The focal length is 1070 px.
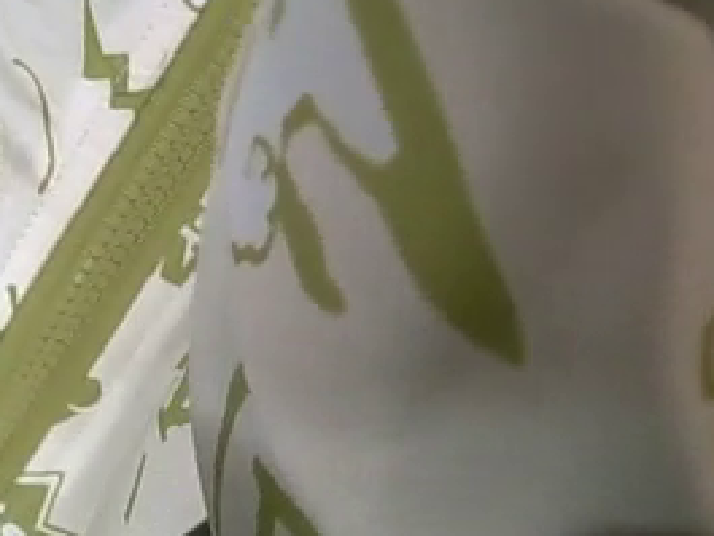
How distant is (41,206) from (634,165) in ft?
0.498

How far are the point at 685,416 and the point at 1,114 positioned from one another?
156mm

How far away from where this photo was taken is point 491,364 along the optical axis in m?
0.063

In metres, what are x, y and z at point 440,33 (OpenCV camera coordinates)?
(0.005, -0.013, 0.061)

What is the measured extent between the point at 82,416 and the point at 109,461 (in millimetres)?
11

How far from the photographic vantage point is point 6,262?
20.2cm

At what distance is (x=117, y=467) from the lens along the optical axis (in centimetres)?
21.4

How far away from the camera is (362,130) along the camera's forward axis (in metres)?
0.063

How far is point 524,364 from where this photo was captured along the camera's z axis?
63mm

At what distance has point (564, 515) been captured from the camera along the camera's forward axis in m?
0.064

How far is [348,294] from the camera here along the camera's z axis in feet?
0.211

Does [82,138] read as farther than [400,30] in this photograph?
Yes

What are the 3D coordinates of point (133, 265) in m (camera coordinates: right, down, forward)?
(-0.040, 0.000, 0.196)

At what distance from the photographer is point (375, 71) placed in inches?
2.46

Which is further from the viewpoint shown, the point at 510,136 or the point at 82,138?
the point at 82,138

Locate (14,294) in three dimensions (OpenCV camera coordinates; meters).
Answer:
(-0.064, 0.005, 0.204)

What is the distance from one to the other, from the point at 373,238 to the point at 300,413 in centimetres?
1.2

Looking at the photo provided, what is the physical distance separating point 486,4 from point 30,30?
0.142 metres

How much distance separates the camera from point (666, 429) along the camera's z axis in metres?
0.063
